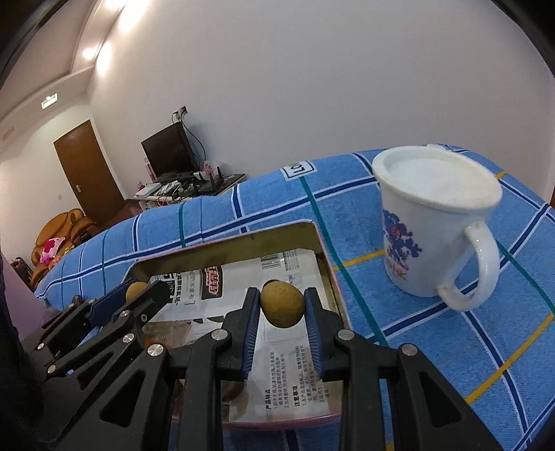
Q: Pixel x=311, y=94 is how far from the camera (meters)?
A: 0.903 meters
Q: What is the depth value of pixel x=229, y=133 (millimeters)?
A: 1318 millimeters
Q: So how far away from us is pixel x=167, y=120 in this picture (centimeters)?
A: 152.5 centimeters
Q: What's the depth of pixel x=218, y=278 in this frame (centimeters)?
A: 20.9 centimeters
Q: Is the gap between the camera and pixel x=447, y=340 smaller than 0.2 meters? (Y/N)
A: Y
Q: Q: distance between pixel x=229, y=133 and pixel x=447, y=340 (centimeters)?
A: 153.1 centimeters
